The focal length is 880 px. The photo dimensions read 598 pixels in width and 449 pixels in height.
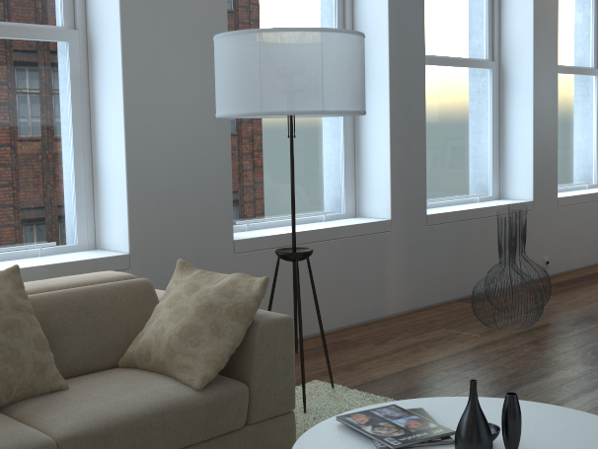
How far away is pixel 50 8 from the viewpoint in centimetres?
456

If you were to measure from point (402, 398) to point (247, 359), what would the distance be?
1218 mm

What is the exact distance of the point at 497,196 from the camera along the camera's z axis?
24.5 ft

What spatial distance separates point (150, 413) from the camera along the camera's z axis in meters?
2.93

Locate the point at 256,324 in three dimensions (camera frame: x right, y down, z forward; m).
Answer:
(-0.16, 0.37, 3.27)

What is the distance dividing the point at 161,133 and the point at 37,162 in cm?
65

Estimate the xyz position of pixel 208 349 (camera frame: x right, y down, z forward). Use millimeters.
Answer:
(-326, 453, 3185)

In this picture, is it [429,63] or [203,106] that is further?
[429,63]

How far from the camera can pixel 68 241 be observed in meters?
4.68

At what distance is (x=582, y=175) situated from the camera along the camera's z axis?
8475 mm

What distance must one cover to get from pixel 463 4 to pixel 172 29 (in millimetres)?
3201

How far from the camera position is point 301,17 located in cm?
580

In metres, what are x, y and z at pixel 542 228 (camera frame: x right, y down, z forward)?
(2.06, 0.03, 7.37)

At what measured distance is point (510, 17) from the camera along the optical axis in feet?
23.8

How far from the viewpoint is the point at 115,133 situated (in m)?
4.55

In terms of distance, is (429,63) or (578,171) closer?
(429,63)

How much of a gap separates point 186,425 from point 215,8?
2.62 m

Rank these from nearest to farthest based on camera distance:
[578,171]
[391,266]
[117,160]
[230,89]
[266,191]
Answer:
1. [230,89]
2. [117,160]
3. [266,191]
4. [391,266]
5. [578,171]

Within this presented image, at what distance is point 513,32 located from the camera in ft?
23.8

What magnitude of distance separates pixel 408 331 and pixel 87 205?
218cm

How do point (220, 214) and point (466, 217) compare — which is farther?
point (466, 217)

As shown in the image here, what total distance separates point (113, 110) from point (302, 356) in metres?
1.63

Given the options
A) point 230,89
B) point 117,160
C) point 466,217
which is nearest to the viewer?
point 230,89
